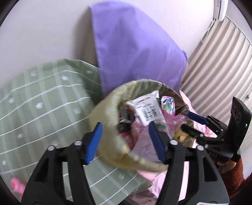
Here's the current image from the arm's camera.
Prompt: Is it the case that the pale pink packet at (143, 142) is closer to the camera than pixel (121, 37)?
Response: Yep

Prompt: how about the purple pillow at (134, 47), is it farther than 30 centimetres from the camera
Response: Nope

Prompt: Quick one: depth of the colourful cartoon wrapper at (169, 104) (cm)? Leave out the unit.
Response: 22.6

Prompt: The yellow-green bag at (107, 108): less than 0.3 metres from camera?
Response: Yep

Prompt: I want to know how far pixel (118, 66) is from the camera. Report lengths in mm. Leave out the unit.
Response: 243

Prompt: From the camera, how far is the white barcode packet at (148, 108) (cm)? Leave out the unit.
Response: 21.3

